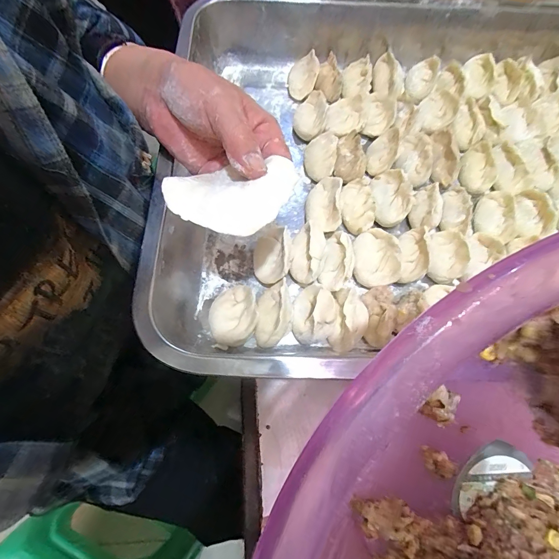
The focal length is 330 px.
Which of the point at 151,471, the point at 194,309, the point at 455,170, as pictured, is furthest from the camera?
the point at 151,471

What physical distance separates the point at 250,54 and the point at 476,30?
261 millimetres

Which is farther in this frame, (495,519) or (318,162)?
(318,162)

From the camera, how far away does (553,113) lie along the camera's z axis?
369 mm

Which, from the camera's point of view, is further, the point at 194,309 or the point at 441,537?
the point at 194,309

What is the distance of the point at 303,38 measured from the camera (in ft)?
1.295

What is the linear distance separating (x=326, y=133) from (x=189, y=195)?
0.660 feet

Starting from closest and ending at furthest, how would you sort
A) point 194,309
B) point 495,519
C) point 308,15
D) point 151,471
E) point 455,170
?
point 495,519, point 194,309, point 455,170, point 308,15, point 151,471

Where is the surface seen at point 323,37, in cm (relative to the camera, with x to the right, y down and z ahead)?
(5.2, -28.8, 39.3)

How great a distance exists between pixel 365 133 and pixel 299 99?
89 millimetres

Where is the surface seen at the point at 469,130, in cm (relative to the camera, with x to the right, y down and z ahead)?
(20.5, -16.0, 35.5)

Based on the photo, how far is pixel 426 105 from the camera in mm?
374

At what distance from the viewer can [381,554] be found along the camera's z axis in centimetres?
21.1

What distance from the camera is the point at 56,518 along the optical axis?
1.928 feet

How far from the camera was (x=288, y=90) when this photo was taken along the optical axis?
394 millimetres

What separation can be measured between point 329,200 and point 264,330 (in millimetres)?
137

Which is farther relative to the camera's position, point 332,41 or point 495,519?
point 332,41

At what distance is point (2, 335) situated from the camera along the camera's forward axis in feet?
0.530

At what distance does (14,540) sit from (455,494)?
0.697m

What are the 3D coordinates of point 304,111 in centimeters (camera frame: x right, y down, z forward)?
(2.8, -18.9, 37.0)

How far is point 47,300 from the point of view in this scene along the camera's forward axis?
0.179 m

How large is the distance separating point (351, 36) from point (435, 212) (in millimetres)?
256

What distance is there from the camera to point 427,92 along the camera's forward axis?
0.375m
